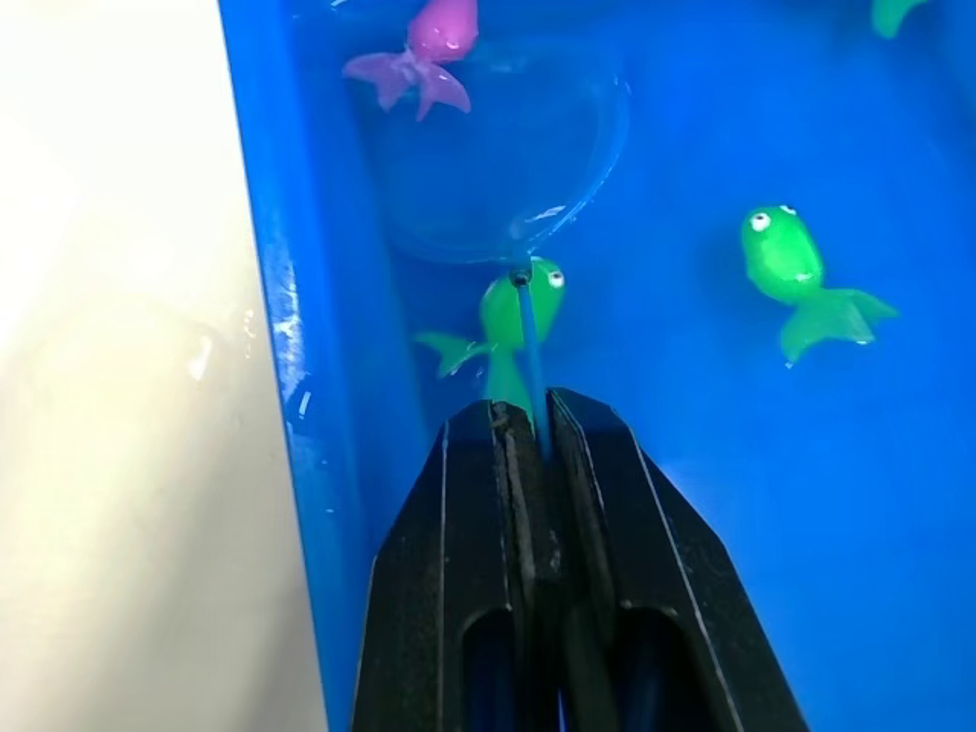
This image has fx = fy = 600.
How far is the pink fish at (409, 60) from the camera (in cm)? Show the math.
Physical size ≈ 2.8 cm
Endpoints: (351, 60), (458, 60)
Size in the image = 458 - 351 = 107 px
Distance from the camera = focal length · physical size / size in the image = 600 · 2.8 / 107 = 15.7 cm
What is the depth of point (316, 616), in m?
0.08
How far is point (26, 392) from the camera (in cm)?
16.7
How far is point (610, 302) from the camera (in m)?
0.15
